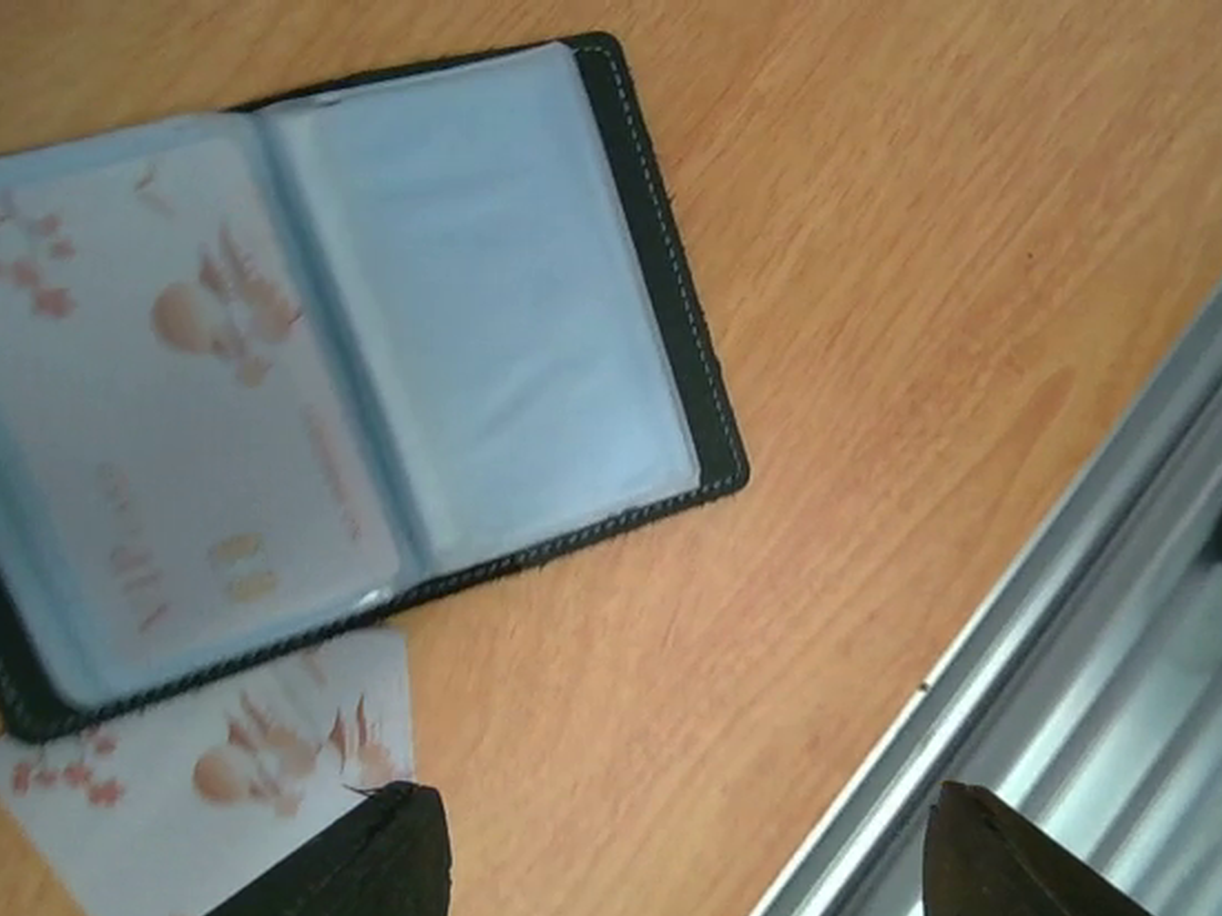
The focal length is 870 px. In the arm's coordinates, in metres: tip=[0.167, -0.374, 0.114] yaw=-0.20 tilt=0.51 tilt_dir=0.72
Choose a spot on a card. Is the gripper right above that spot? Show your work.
Card: pixel (163, 808)
Going straight down, the gripper lands at: (541, 650)
Error right in the image: about -0.077 m
Error up in the image: about -0.029 m
Image right, in the arm's axes = (cos(yaw), sin(yaw)) = (cos(-0.20), sin(-0.20)) = (0.980, -0.199)
Image up, in the arm's axes = (-sin(yaw), cos(yaw)) = (0.199, 0.980)
Move = error right * image right + error up * image up = -0.077 * (0.980, -0.199) + (-0.029) * (0.199, 0.980) = (-0.081, -0.013) m
Goal = tip + move = (0.167, -0.374) + (-0.081, -0.013) = (0.086, -0.387) m
Length of the move = sqrt((-0.081)^2 + (-0.013)^2) = 0.082 m
Lined up (within 0.02 m)? 0.082 >= 0.02, so no
